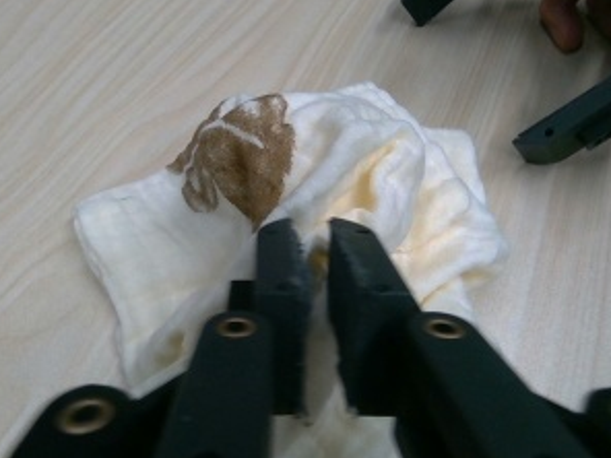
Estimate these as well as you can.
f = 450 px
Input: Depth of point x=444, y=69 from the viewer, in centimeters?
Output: 21.6 centimeters
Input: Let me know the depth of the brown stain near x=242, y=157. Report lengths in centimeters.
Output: 12.9 centimeters
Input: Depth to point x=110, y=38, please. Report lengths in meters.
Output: 0.208 meters
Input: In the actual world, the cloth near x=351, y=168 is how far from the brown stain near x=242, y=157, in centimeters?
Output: 3.2 centimeters
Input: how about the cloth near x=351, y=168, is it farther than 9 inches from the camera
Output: No
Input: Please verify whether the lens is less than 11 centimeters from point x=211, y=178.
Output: No
